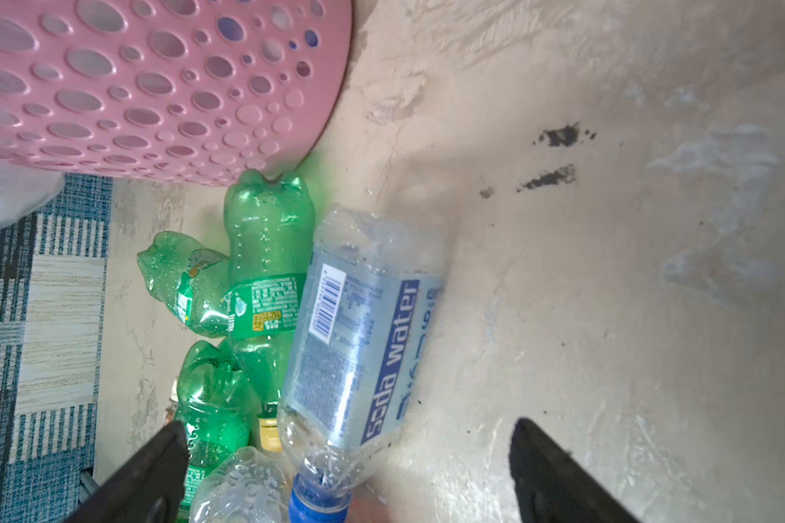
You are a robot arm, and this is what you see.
<question>fingertips—the label at [264, 300] distance?
A: 13.1 centimeters B: 6.0 centimeters</question>
<answer>A</answer>
